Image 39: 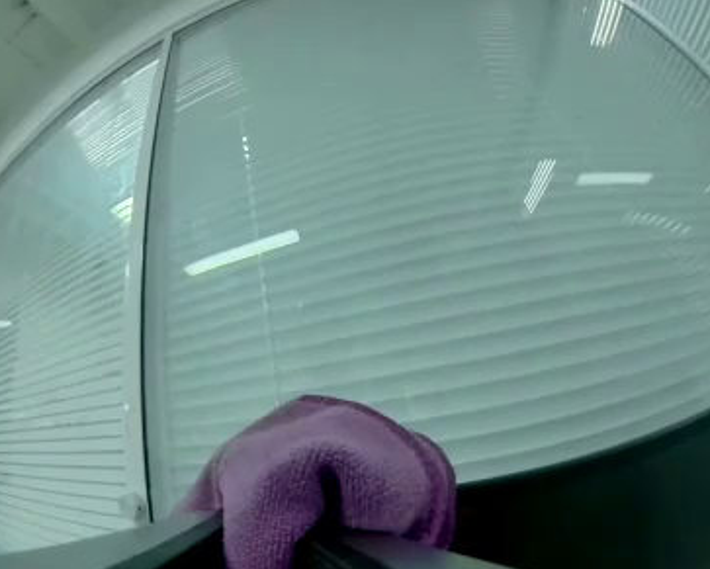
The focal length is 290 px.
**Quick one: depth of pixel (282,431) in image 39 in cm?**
8.6 centimeters

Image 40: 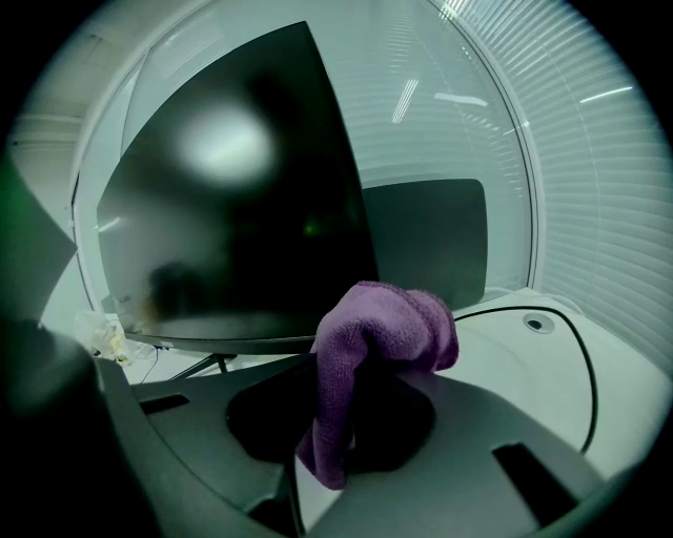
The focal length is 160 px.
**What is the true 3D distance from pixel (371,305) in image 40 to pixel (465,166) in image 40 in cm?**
35.6 centimeters

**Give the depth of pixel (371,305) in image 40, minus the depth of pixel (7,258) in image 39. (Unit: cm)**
-37.1 centimeters

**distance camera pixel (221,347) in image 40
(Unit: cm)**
15.3 centimeters

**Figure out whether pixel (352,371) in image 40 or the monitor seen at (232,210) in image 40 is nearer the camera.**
pixel (352,371) in image 40

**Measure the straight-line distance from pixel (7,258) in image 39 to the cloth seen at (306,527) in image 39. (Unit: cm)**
98.5 centimeters

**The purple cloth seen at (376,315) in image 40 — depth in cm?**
8.0 centimeters

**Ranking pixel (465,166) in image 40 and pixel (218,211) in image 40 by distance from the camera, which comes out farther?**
pixel (465,166) in image 40

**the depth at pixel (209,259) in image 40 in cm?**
13.1 centimeters

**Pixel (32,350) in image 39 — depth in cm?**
32.2 centimeters

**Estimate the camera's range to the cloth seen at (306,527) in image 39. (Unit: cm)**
6.7 centimeters

